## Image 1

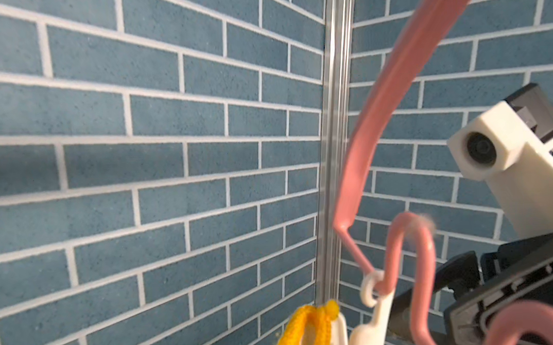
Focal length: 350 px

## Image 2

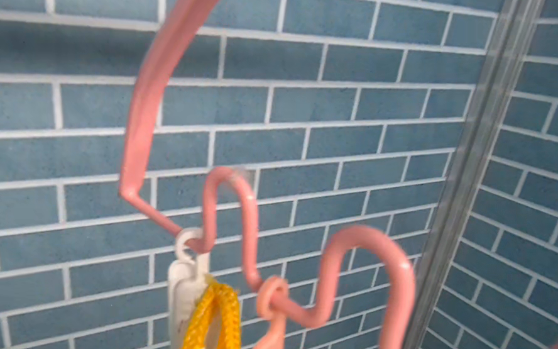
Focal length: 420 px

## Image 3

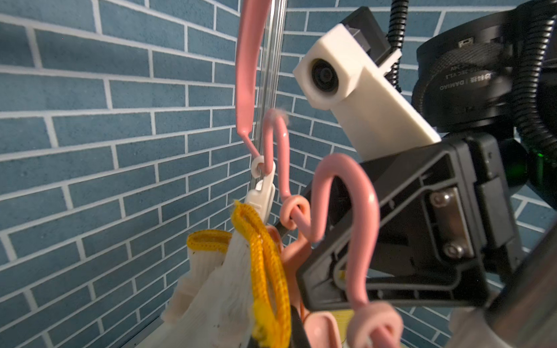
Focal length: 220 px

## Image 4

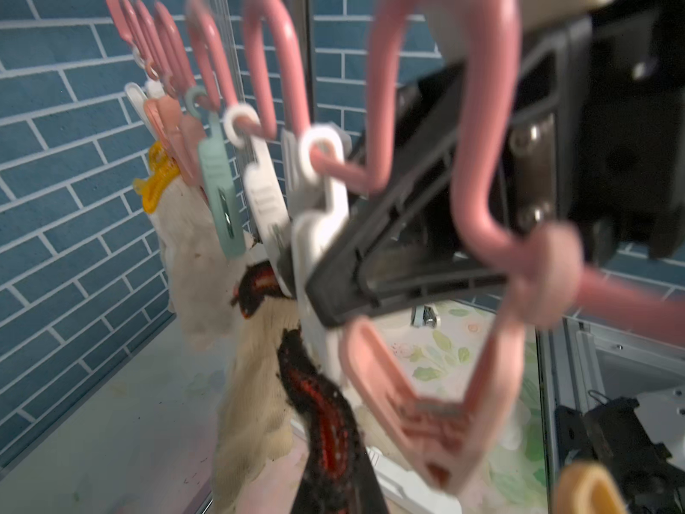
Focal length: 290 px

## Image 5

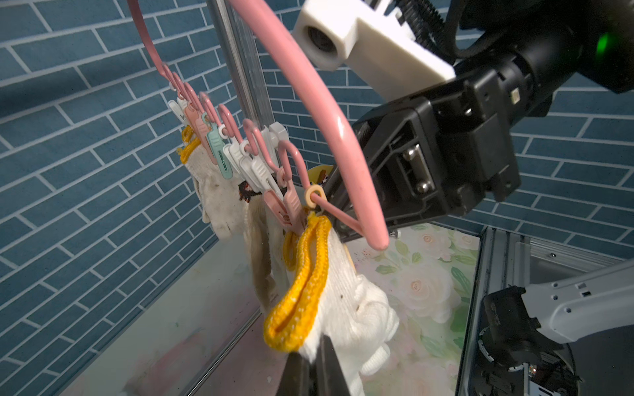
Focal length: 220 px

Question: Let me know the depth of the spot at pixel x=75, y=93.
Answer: about 418 mm

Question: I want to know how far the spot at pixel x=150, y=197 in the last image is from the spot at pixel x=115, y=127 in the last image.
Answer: about 165 mm

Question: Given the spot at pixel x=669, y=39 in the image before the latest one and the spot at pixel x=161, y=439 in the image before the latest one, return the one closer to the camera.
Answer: the spot at pixel x=669, y=39 in the image before the latest one

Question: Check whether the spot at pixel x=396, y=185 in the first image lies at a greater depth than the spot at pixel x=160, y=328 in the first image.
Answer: yes

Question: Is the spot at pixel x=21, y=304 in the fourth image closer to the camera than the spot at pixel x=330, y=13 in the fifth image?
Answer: no

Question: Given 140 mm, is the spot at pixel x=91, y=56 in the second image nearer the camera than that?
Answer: no

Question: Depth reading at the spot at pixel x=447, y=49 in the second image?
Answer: about 626 mm

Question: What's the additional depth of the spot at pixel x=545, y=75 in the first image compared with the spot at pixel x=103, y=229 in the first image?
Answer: about 117 mm

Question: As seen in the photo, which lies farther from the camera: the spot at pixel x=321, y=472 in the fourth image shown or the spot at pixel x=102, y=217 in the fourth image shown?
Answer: the spot at pixel x=102, y=217 in the fourth image shown

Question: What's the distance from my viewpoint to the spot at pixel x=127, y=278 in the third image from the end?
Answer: about 408 mm

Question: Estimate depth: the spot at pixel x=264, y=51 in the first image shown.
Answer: about 485 mm

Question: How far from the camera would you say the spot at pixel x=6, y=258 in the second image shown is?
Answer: about 325 mm

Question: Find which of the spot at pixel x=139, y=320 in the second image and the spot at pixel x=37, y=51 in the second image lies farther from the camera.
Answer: the spot at pixel x=139, y=320 in the second image

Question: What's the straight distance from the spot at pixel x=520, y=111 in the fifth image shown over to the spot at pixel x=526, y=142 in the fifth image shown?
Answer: about 463 mm

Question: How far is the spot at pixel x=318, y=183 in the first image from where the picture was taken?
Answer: about 623 mm

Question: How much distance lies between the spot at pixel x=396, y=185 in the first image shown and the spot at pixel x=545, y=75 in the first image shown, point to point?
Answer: about 223 mm

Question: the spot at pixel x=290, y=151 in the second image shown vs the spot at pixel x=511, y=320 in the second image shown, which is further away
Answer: the spot at pixel x=511, y=320 in the second image shown

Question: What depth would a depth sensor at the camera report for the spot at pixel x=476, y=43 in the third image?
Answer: about 132 mm

